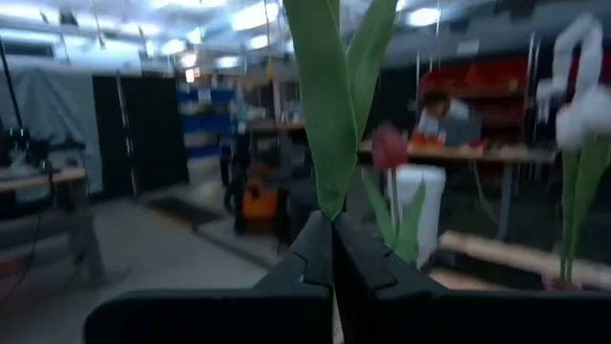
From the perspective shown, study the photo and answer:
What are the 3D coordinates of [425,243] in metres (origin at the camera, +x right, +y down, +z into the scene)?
(0.938, 0.544, 2.454)

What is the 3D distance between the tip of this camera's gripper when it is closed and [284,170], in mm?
3471

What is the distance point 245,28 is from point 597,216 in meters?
4.98

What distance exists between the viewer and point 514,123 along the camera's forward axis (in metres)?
2.84

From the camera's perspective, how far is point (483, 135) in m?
2.79

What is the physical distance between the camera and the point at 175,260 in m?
2.48

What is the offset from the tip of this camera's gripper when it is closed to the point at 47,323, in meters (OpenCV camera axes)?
(-1.534, 0.851, 1.684)

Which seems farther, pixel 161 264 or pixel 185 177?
pixel 185 177

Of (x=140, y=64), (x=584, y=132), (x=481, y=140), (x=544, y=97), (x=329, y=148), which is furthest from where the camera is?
(x=140, y=64)

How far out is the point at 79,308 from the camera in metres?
1.92

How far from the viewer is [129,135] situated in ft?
13.32

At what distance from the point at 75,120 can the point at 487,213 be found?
4.56m

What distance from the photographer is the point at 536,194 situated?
3164mm

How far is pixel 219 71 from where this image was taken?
510.8 cm

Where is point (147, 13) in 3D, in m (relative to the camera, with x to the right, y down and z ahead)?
(-2.363, -2.376, 4.521)

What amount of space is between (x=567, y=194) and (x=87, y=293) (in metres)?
2.61

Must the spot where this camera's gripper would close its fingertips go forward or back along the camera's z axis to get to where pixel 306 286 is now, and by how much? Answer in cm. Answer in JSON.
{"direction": "back", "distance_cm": 5.1}

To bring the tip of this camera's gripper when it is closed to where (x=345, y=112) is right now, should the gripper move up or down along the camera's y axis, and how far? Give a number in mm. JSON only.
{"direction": "up", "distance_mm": 40}

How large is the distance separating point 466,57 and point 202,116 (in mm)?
3878

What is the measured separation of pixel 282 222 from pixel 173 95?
2.90 metres

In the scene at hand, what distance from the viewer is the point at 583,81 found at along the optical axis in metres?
1.85

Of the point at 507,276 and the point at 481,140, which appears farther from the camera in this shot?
the point at 481,140

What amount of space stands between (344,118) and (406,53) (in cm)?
427.0

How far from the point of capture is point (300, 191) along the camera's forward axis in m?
2.45

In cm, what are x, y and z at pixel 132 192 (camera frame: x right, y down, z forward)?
(-239.2, 24.2, 419.4)

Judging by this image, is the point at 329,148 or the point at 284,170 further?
the point at 284,170

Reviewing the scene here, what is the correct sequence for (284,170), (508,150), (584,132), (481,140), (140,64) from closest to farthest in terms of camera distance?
(584,132)
(508,150)
(481,140)
(284,170)
(140,64)
